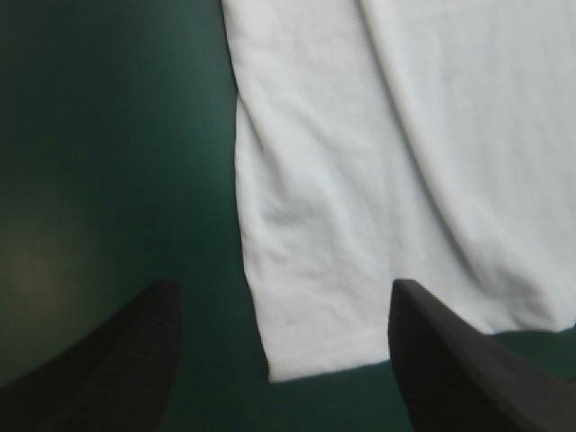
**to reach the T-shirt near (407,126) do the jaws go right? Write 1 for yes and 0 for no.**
1

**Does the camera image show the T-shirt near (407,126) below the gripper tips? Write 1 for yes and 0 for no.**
0.

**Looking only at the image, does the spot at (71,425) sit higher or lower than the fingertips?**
The spot at (71,425) is lower in the image.

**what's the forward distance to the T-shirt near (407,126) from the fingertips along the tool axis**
About 160 mm, forward only.

